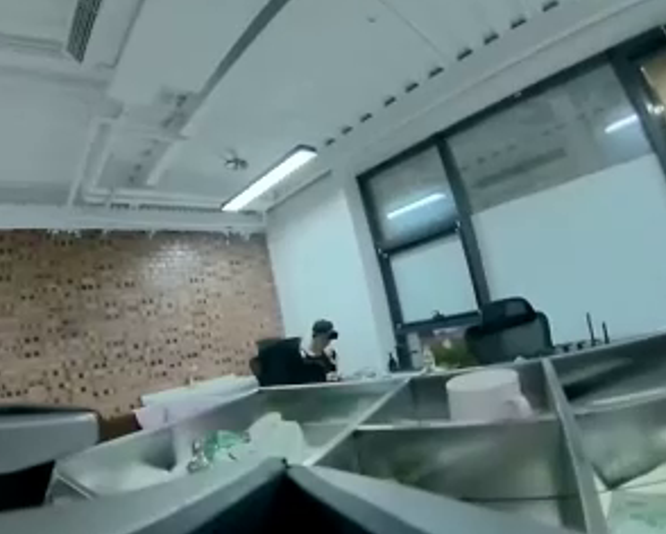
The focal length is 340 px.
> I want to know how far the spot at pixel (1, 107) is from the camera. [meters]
1.55 m.
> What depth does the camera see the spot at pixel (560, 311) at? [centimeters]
251 cm.
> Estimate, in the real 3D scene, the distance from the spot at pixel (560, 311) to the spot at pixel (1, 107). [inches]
170 in.
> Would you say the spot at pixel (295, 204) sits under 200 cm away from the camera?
No.
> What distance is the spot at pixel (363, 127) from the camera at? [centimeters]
325 cm.
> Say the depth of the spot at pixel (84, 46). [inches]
47 in.
